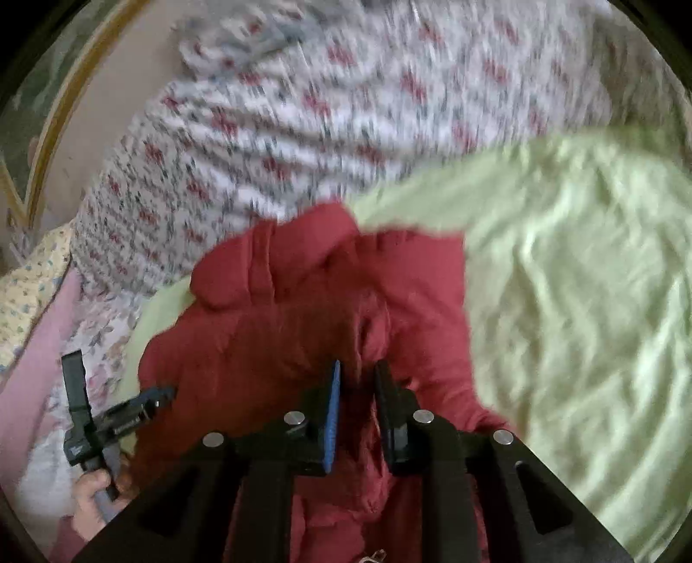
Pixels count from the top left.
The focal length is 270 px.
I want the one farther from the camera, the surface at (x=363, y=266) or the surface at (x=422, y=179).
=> the surface at (x=422, y=179)
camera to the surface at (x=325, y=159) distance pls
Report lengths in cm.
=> 35.8 cm
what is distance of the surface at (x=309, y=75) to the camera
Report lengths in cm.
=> 28.5 cm
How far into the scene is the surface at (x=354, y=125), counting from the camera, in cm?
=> 32.3 cm
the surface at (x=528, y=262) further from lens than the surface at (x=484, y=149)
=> nope
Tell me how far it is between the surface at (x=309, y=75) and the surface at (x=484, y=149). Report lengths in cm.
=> 28.4 cm
